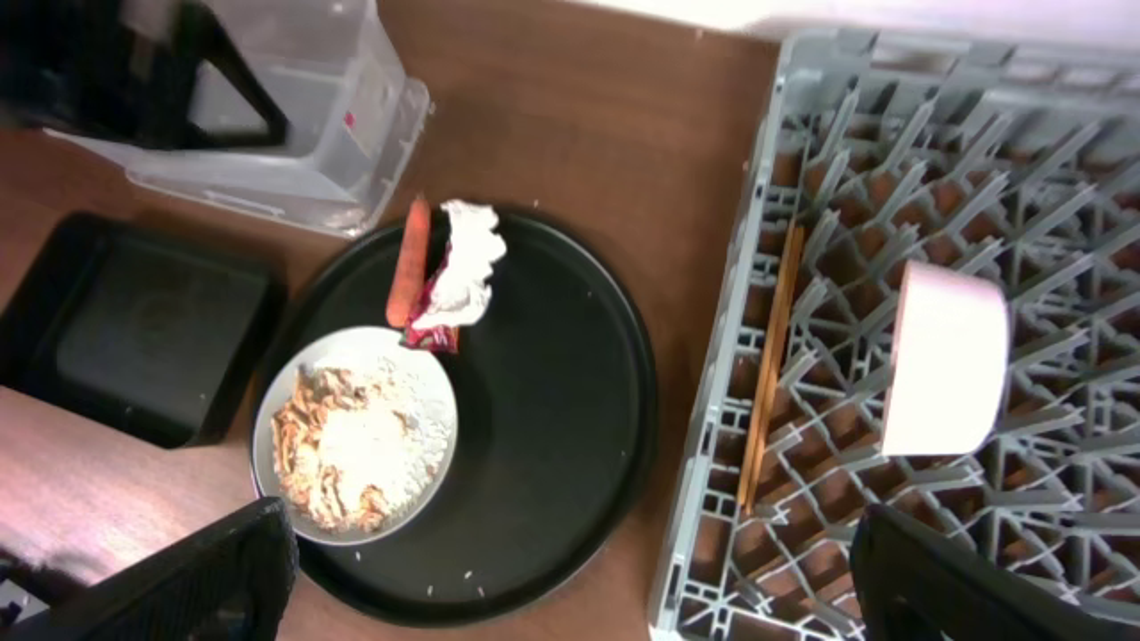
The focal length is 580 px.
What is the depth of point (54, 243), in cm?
59.3
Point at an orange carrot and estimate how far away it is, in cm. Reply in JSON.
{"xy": [417, 228], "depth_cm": 53.7}
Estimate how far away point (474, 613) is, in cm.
44.5
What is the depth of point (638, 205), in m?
0.550
